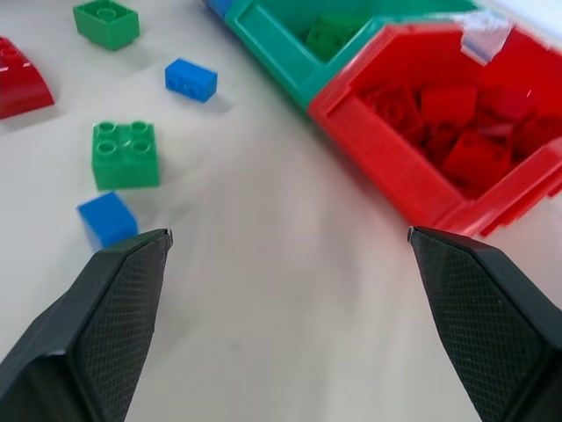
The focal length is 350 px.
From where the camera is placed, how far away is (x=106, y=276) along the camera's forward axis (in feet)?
0.221

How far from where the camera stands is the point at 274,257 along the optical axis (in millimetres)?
177

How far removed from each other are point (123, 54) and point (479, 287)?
0.289 meters

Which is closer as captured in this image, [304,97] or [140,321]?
[140,321]

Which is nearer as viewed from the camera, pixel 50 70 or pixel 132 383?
pixel 132 383

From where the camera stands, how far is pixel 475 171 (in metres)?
0.211

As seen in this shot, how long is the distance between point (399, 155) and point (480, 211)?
0.052 metres

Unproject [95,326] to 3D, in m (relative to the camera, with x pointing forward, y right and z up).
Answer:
(0.059, -0.031, -0.020)

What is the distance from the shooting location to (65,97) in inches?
8.82

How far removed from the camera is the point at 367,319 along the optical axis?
16.3cm

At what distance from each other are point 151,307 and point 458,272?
0.073 meters

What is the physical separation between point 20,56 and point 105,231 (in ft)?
0.434

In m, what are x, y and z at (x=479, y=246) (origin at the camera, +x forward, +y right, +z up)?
(0.077, 0.046, -0.008)

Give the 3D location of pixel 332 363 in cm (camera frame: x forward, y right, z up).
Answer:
(14.7, 2.4, -6.5)

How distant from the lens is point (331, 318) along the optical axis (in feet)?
0.527

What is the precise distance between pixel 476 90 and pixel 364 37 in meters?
0.083

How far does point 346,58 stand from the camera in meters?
0.214

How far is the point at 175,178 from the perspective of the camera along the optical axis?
20.0 centimetres

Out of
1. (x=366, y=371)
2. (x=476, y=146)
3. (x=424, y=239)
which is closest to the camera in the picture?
(x=424, y=239)

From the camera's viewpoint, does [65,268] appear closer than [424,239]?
No

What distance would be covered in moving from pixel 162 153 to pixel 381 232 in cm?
13.8

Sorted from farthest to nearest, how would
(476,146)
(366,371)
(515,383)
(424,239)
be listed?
(476,146) → (366,371) → (424,239) → (515,383)

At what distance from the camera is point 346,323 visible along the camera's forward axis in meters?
0.160
